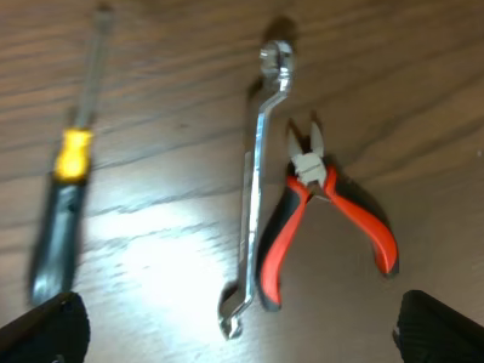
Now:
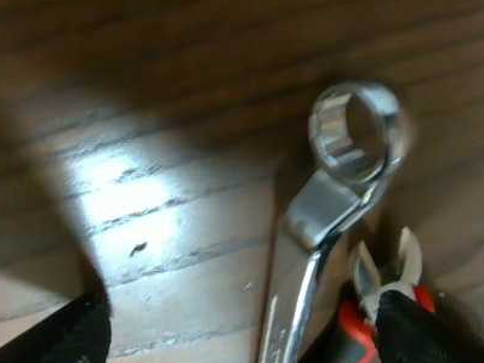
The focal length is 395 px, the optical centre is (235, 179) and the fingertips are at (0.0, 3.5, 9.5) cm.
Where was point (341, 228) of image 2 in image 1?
[273, 104]
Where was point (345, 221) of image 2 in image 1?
[274, 100]
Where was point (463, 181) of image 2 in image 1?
[342, 103]
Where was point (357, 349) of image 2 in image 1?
[296, 197]
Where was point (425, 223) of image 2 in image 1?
[324, 127]
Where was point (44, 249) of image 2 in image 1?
[139, 122]
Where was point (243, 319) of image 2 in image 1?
[233, 183]
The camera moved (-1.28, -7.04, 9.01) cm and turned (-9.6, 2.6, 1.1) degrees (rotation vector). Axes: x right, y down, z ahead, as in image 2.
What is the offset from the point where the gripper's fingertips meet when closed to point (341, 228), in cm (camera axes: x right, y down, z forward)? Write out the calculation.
Same point in image 1: (273, 104)
Lens distortion: small
With the camera's turn undone = (273, 104) rotated by (9.6, -2.6, -1.1) degrees = (254, 32)
Parallax in y = 32 - 228 = -196 px
Pixels from centre = 32 - 179 = -147 px
Depth = (focal length * move down - pixels from centre * move ahead) / parallax = (395 * (-7.04) - (-147) * 9.01) / (-196) = (-2780.8 - (-1324.47)) / (-196) = -1456.33 / (-196) = 7.4 cm
Right of the camera = (x - centre x) * depth / focal length = (341 - 235) * 7.4 / 395 = 2.0 cm
Down from the camera = (y - centre y) * depth / focal length = (228 - 179) * 7.4 / 395 = 0.9 cm
From the fingertips = (right, down, depth) - fingertips = (2.0, 0.9, 7.4) - (0.0, 3.5, 9.5) = (2.0, -2.6, -2.1) cm
Would closing now pinch that exact spot? no
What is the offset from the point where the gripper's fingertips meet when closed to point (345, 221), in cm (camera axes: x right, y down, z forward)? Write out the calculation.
Same point in image 1: (274, 100)
Lens distortion: small
With the camera's turn undone = (274, 100) rotated by (9.6, -2.6, -1.1) degrees = (255, 28)
Parallax in y = 28 - 221 = -193 px
Pixels from centre = 28 - 179 = -151 px
Depth = (focal length * move down - pixels from centre * move ahead) / parallax = (395 * (-7.04) - (-151) * 9.01) / (-193) = (-2780.8 - (-1360.51)) / (-193) = -1420.29 / (-193) = 7.4 cm
Right of the camera = (x - centre x) * depth / focal length = (345 - 235) * 7.4 / 395 = 2.1 cm
Down from the camera = (y - centre y) * depth / focal length = (221 - 179) * 7.4 / 395 = 0.8 cm
From the fingertips = (right, down, depth) - fingertips = (2.1, 0.8, 7.4) - (0.0, 3.5, 9.5) = (2.1, -2.7, -2.1) cm
Would closing now pinch that exact spot? no
